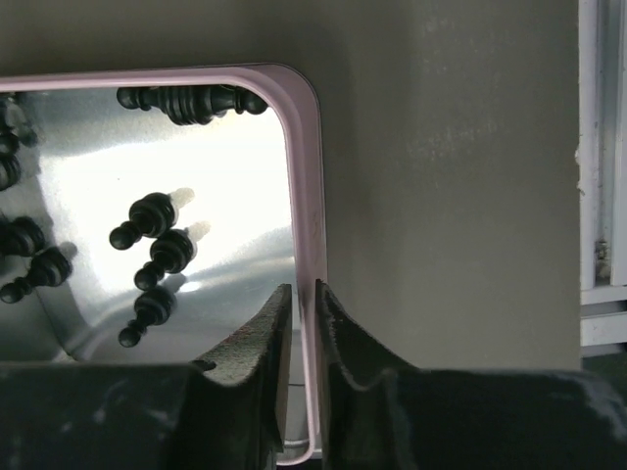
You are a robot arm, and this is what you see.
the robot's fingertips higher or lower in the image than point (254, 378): higher
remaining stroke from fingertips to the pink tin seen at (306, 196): 1.1 cm
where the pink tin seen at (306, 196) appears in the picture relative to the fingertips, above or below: above
